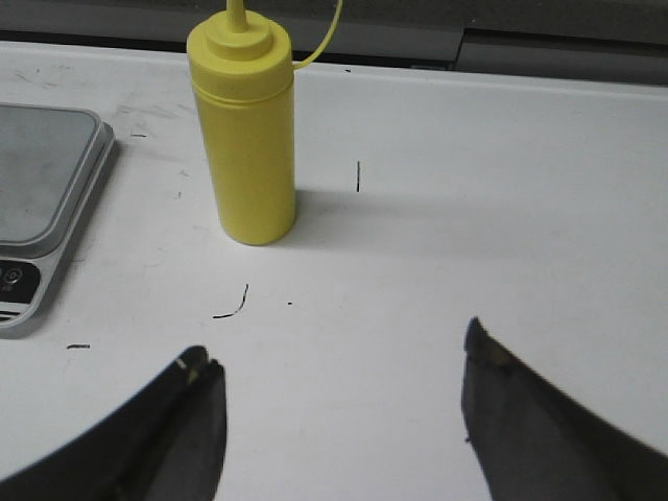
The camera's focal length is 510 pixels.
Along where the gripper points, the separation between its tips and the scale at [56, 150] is 312 mm.
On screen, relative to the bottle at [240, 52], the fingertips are lower.
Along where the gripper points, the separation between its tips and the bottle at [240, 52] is 206 mm.
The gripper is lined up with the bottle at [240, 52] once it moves 55 mm to the left and 67 mm up.
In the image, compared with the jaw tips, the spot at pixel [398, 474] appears lower.
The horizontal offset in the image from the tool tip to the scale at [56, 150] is 224 mm to the left.
